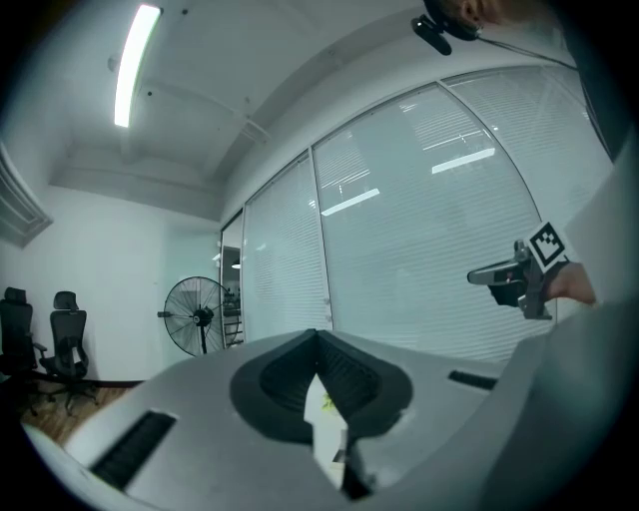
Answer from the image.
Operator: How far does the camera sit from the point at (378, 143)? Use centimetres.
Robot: 75.1 centimetres or so.
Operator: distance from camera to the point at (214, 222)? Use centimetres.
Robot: It's about 222.4 centimetres away.
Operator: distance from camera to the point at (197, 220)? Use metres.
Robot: The depth is 1.998 metres.
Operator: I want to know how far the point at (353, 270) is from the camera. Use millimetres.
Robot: The depth is 763 millimetres.
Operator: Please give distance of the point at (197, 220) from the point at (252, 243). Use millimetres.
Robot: I'd say 1442 millimetres.
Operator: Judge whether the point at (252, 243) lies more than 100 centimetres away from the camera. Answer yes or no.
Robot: yes
